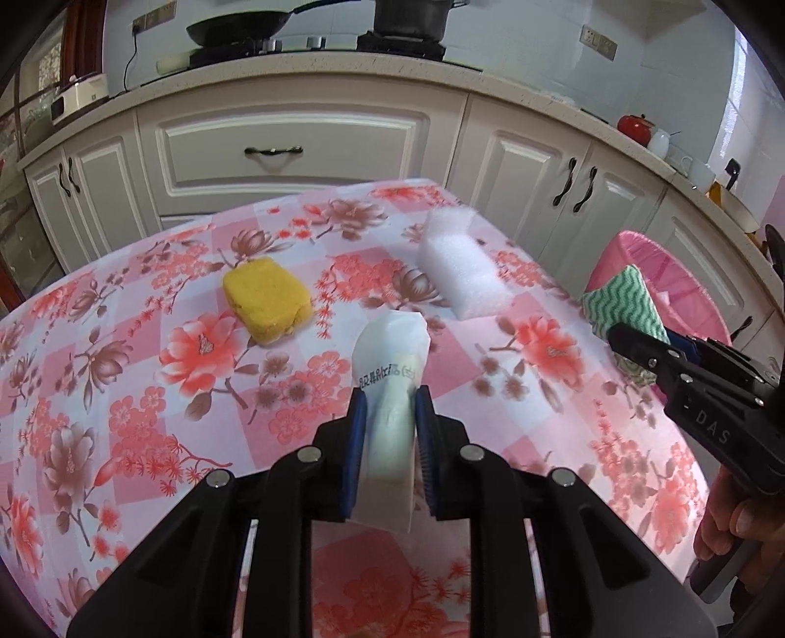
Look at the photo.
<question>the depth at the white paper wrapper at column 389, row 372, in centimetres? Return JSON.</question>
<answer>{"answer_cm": 11.9}</answer>
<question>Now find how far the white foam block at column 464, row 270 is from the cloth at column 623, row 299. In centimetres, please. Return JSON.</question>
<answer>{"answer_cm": 13.5}</answer>
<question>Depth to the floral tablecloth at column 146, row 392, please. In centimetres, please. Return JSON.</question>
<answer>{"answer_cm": 16.5}</answer>
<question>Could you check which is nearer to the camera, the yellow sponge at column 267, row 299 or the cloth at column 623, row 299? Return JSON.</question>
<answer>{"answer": "cloth"}</answer>
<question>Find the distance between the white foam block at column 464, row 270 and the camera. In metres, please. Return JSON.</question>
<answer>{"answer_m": 0.249}</answer>
